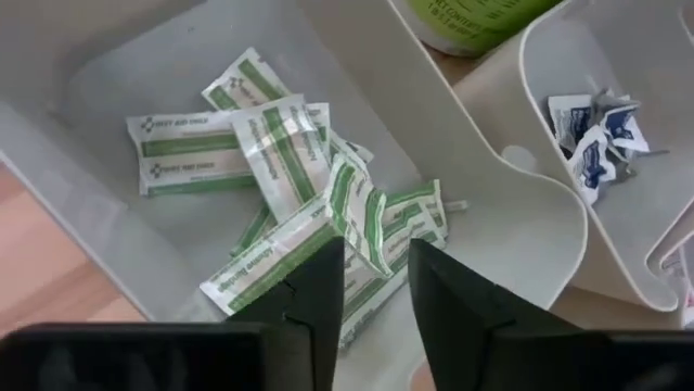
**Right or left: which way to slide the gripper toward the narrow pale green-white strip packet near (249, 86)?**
Left.

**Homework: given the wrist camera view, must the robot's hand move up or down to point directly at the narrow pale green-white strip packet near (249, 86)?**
Up.

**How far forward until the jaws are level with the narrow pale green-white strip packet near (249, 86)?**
3.1in.

